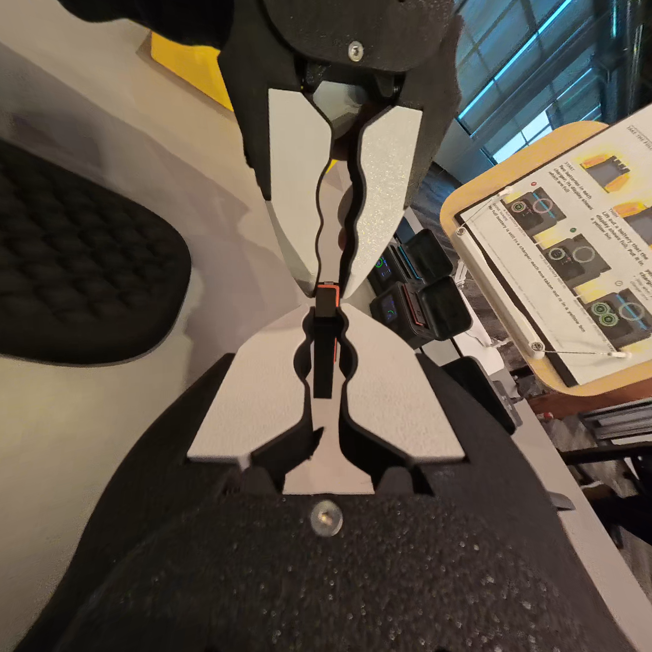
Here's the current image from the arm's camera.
(1) Please tell me the depth of the surface at [112, 185] as seen from the camera. Answer in a sentence.
Solution: In camera coordinates, the surface at [112, 185] has a depth of 8.6 in.
(2) How far is the surface at [470, 545] from where the picture was taken? Answer in a sentence.
Solution: From where the picture was taken, the surface at [470, 545] is about 1.8 in away.
(3) Which object has the greater depth, the surface at [14, 585] or the surface at [410, 305]? Answer in a sentence.
Solution: Between the surface at [14, 585] and the surface at [410, 305], the more distant from the lens is the surface at [410, 305].
(4) depth from camera for the surface at [125, 429]
Answer in a sentence.
Solution: In camera coordinates, the surface at [125, 429] has a depth of 5.9 in.
(5) For this image, is the camera closer to the surface at [643, 426] or not, when compared with the surface at [82, 13]?
Solution: nope
(6) The surface at [125, 429] to the surface at [643, 426], how far? Answer in a sentence.
Solution: In the real scene, the surface at [125, 429] and the surface at [643, 426] are separated by 185.3 in, point to point.
